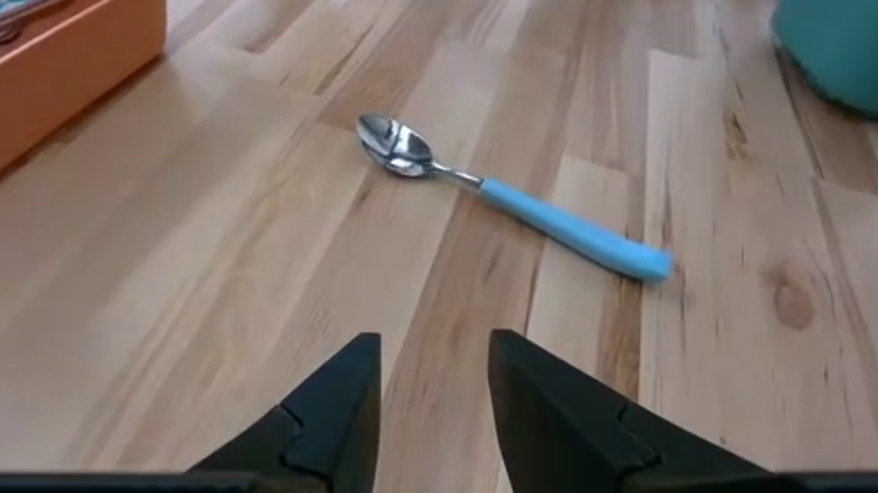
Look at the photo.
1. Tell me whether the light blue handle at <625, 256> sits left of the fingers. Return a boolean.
false
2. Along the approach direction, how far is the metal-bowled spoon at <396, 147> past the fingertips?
17.6 cm
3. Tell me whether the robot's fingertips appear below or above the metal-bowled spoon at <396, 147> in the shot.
below
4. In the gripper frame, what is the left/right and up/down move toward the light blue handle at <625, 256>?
right 8.9 cm; down 2.4 cm
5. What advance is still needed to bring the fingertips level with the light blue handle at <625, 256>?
12.9 cm
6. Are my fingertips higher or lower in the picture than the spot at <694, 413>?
higher
